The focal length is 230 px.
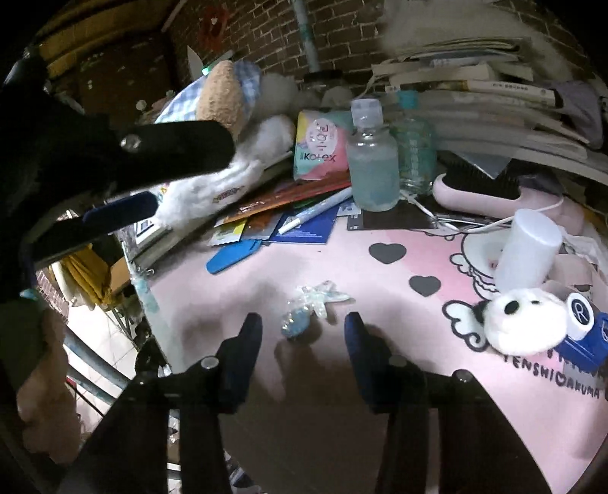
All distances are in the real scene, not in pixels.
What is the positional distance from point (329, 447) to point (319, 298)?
0.304 ft

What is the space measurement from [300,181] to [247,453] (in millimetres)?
263

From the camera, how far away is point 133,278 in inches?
8.88

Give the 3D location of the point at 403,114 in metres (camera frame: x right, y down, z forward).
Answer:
(0.100, -0.144, 0.185)

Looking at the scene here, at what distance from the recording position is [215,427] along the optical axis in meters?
0.044

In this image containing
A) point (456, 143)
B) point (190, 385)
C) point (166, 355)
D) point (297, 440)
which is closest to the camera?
point (190, 385)

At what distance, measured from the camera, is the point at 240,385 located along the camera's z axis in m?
0.067

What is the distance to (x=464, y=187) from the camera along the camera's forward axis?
16.7 centimetres

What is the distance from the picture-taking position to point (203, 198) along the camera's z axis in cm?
20.2

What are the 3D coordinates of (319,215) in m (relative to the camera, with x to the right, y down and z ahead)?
(0.016, -0.042, 0.228)

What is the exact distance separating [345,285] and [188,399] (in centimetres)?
12.1

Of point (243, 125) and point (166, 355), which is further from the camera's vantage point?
point (243, 125)

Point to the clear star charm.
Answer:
(315, 304)

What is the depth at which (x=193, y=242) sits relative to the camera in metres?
0.245

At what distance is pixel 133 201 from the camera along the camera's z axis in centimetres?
11.8

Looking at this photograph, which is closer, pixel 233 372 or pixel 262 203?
pixel 233 372

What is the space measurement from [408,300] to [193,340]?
0.148 m

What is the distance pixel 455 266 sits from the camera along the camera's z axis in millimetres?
142
